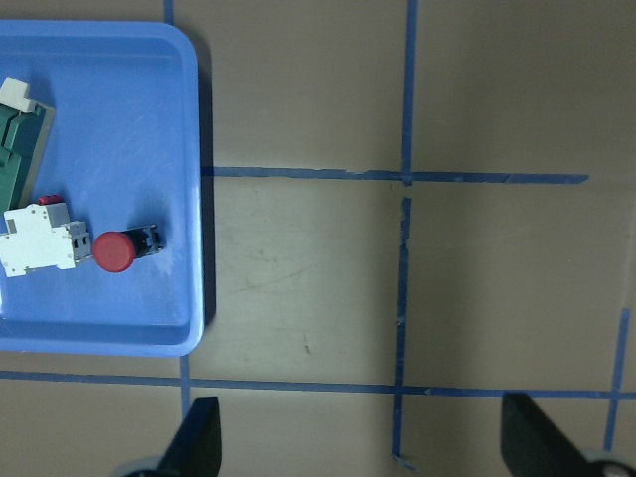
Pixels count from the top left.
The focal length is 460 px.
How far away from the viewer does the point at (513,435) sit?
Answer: approximately 135 mm
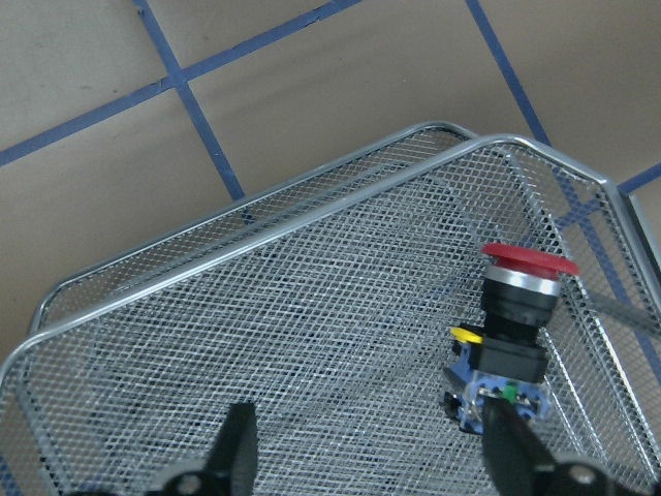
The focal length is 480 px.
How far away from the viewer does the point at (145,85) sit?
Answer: approximately 360 mm
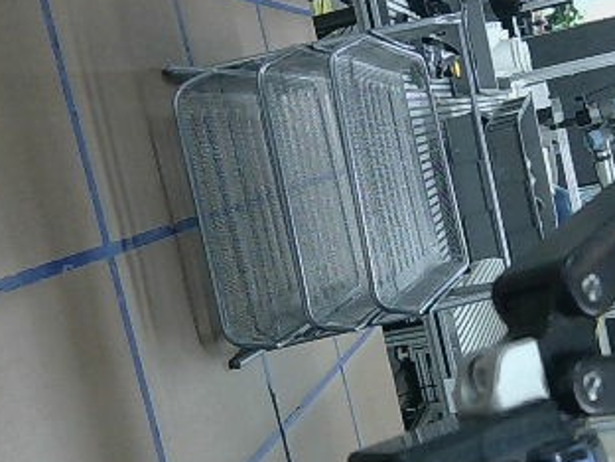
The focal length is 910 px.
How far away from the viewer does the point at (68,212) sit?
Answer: approximately 689 mm
